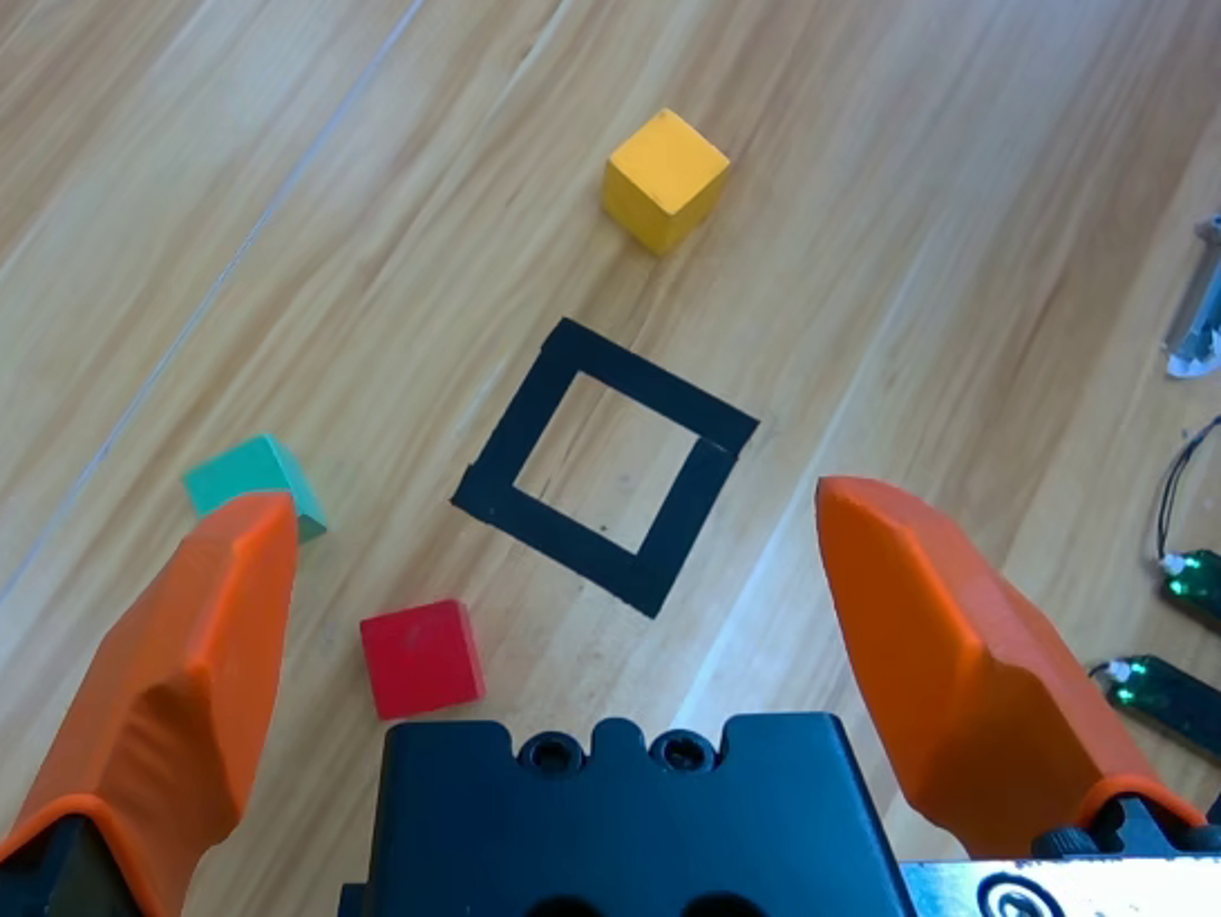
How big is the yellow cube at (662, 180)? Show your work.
Actual size ≈ 5.0 cm
Opposite edges: (624, 224), (701, 137)
Apparent size = sqrt((701 - 624)^2 + (224 - 137)^2) = 116 px
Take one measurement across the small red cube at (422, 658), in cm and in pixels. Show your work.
Actual size ≈ 4.1 cm
Opposite edges: (370, 671), (474, 646)
Apparent size = sqrt((474 - 370)^2 + (671 - 646)^2) = 107 px
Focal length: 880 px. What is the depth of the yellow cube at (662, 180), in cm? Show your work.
Depth = focal length * actual size / apparent size = 880 * 5.0 / 116 = 37.9 cm
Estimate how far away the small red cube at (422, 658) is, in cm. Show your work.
Depth = focal length * actual size / apparent size = 880 * 4.1 / 107 = 33.7 cm
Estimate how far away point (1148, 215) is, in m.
0.41
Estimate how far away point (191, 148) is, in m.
0.44
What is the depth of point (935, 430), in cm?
39.0
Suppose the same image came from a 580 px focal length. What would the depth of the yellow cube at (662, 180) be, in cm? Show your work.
Depth = focal length * actual size / apparent size = 580 * 5.0 / 116 = 25.0 cm
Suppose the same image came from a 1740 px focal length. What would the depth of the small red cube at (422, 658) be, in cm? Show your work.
Depth = focal length * actual size / apparent size = 1740 * 4.1 / 107 = 66.7 cm
